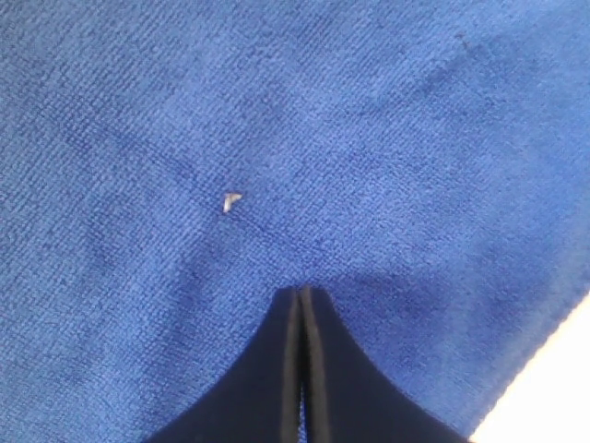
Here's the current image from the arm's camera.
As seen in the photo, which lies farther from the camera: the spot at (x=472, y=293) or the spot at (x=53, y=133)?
spot at (x=472, y=293)
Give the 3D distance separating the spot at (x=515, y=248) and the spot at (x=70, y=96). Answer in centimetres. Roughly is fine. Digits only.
12
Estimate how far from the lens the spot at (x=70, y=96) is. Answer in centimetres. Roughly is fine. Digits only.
10
